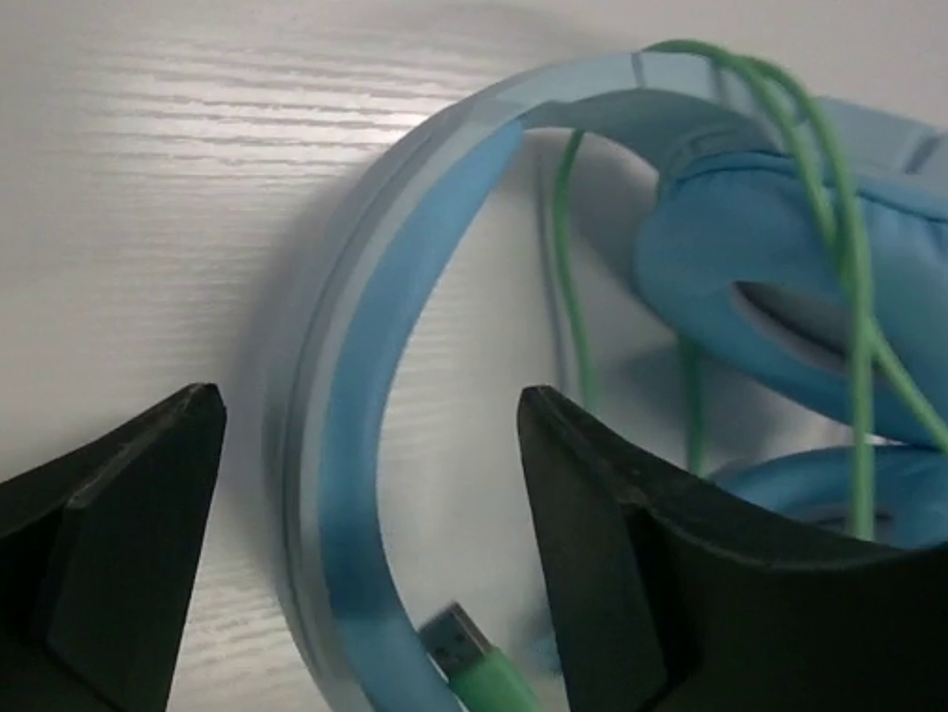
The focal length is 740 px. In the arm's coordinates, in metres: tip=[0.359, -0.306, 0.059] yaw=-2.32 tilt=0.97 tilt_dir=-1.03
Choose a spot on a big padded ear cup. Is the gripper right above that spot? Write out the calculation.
Big padded ear cup: at (731, 222)
Spot straight below the gripper: (367, 398)
Error right in the image ~ 0.079 m
Error up in the image ~ 0.037 m
Image right, in the arm's axes = (cos(yaw), sin(yaw)) = (cos(-2.32), sin(-2.32)) = (-0.681, -0.732)
Image up, in the arm's axes = (-sin(yaw), cos(yaw)) = (0.732, -0.681)
Move = error right * image right + error up * image up = 0.079 * (-0.681, -0.732) + 0.037 * (0.732, -0.681) = (-0.027, -0.083) m
Target = tip + move = (0.359, -0.306) + (-0.027, -0.083) = (0.332, -0.389) m
Distance to move = sqrt((-0.027)**2 + (-0.083)**2) = 0.087 m
Lined up (within 0.02 m)? 0.087 >= 0.02, so no
